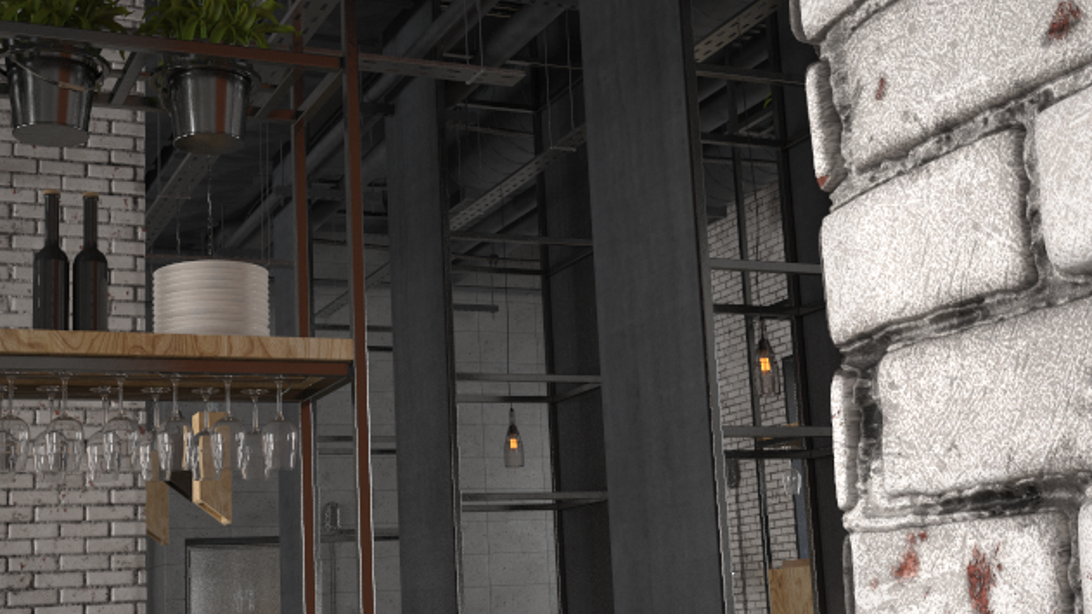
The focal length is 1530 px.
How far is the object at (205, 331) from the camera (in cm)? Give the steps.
Edges: (156, 327), (270, 333)
True size ≈ 33.7 cm
Apparent size = √((270 - 156)² + (333 - 327)²) = 114 px
Distance from the camera = focal length · true size / apparent size = 1530 · 33.7 / 114 = 452.3 cm
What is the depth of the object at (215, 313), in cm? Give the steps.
Edges: (156, 309), (269, 310)
True size ≈ 33.4 cm
Apparent size = √((269 - 156)² + (310 - 309)²) = 113 px
Distance from the camera = focal length · true size / apparent size = 1530 · 33.4 / 113 = 452.2 cm
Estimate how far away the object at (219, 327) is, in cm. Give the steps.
Edges: (153, 327), (270, 328)
True size ≈ 34.4 cm
Apparent size = √((270 - 153)² + (328 - 327)²) = 117 px
Distance from the camera = focal length · true size / apparent size = 1530 · 34.4 / 117 = 449.8 cm
